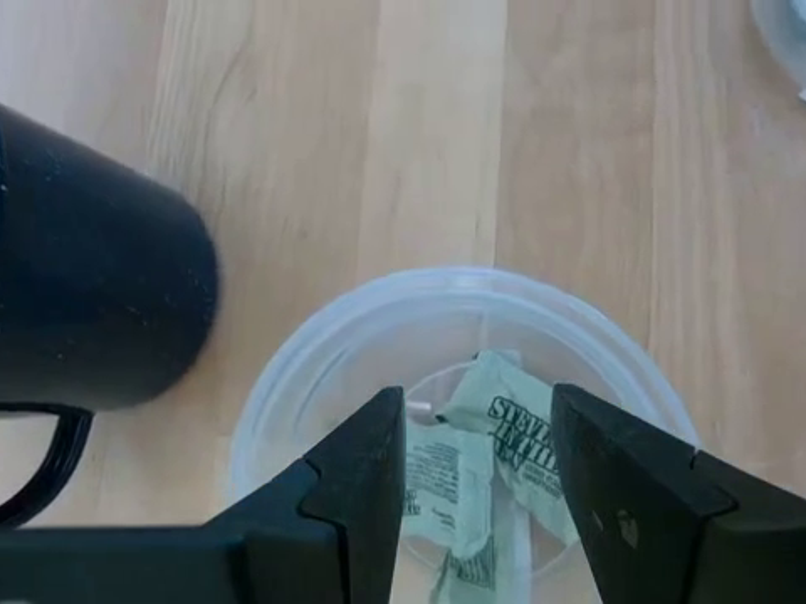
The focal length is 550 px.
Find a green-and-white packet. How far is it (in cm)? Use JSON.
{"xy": [447, 453], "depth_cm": 15.4}
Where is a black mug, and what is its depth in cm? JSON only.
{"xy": [52, 267], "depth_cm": 13.0}
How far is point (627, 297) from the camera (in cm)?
16.3
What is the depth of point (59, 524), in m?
0.204
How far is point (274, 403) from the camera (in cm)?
13.0
